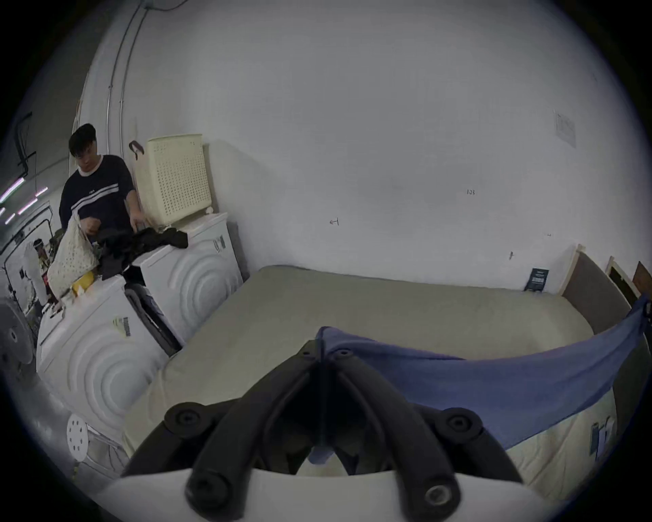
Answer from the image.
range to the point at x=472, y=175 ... 24.6 inches
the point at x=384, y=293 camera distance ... 32.8 inches
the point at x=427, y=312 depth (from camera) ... 27.6 inches
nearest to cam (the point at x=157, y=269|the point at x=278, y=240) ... The point at x=157, y=269
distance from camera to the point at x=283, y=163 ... 33.7 inches
